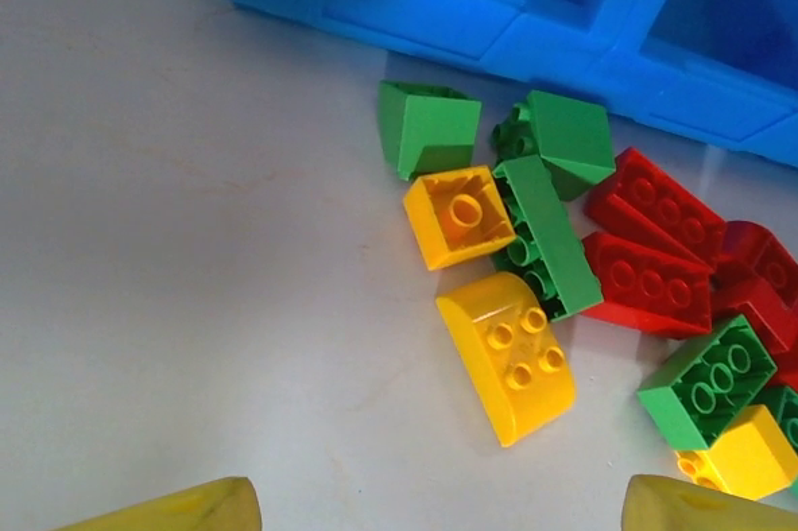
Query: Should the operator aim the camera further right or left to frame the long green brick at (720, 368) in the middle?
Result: right
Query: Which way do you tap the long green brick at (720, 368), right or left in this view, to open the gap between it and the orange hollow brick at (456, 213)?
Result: right
